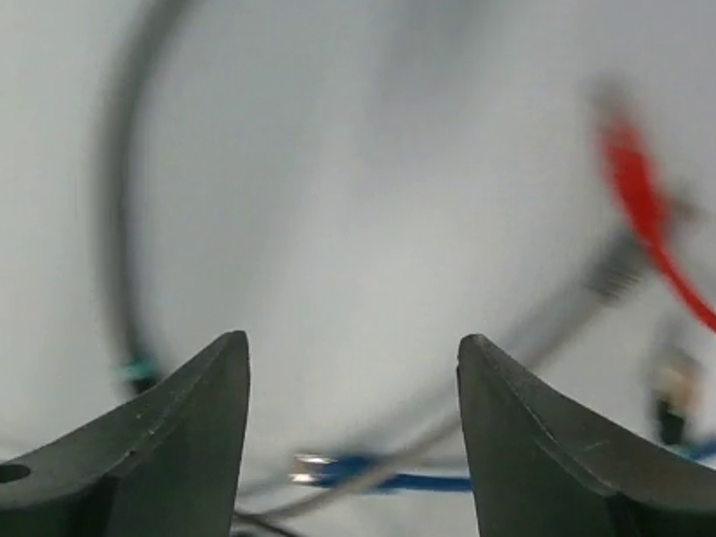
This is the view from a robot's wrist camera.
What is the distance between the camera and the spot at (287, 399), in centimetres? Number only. 26.8
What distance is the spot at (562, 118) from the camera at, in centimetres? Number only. 21.8
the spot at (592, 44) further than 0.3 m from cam no
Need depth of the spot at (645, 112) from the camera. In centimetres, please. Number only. 21.6
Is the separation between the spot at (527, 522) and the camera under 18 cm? yes
